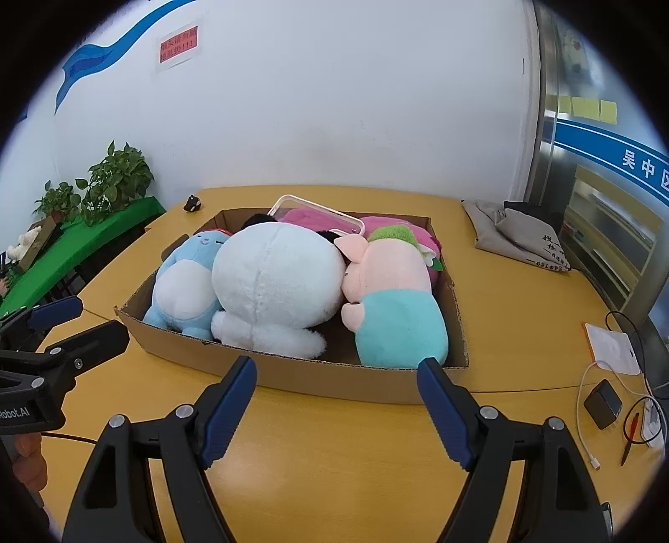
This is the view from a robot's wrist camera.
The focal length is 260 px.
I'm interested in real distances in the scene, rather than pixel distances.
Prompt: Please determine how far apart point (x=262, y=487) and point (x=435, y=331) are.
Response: Just about 23.7 cm.

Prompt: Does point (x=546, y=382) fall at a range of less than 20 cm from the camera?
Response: No.

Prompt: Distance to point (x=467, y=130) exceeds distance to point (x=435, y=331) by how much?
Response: 47.2 cm behind.

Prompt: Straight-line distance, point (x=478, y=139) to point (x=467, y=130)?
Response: ~5.4 cm

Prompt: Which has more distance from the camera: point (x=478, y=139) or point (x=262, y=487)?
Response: Point (x=478, y=139), I'd say.

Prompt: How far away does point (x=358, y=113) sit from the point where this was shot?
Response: 74.9 cm from the camera.

